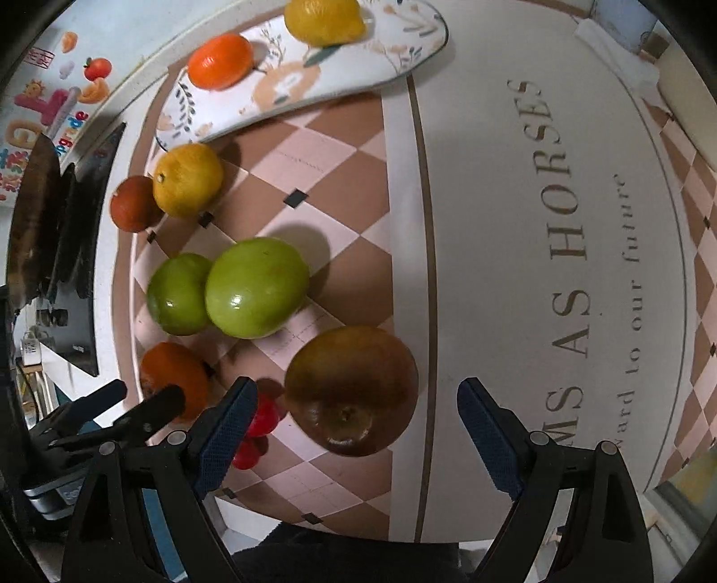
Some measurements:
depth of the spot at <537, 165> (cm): 13.4
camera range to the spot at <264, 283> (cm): 12.9
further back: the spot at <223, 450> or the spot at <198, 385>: spot at <198, 385>
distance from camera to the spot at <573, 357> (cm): 13.0
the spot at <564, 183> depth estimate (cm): 12.9
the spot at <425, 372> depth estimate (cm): 15.4
